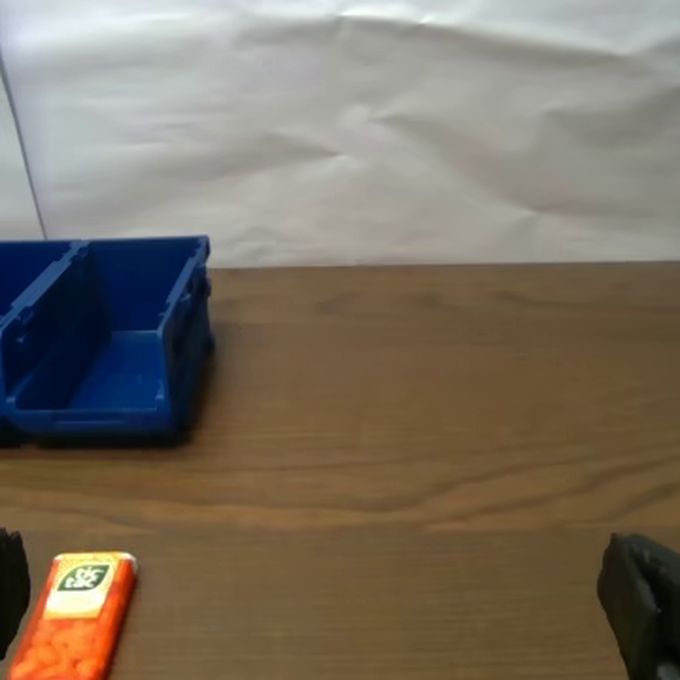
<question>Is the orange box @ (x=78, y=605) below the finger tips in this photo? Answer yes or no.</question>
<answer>Yes.</answer>
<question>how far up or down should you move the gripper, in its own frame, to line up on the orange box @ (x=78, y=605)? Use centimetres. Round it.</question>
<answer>Go 15cm down.</answer>
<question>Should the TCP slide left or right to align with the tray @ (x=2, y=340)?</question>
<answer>Pretty sure it's left.</answer>
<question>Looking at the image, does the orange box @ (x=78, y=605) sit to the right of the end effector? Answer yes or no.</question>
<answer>No.</answer>
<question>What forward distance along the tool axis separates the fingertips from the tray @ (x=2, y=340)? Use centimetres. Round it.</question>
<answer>23cm more.</answer>
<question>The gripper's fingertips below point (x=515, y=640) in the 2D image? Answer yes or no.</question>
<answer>No.</answer>
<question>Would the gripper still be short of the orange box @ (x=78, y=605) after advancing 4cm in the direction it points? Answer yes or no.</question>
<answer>Yes.</answer>
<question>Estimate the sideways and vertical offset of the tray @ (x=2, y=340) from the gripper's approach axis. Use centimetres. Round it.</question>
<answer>You'd move 18cm left and 9cm down.</answer>
